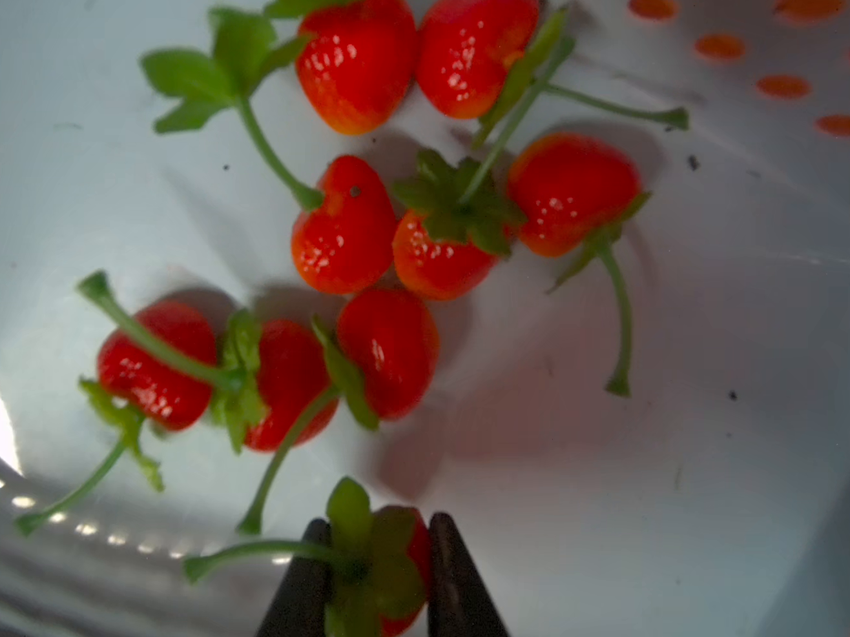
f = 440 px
Input: Determine the physical width of the bright red strawberry seen at (344, 233).
Output: 0.018 m
Input: Checking: how far is the bright red strawberry seen at (344, 233) from my camera right now?
Output: 0.087 m
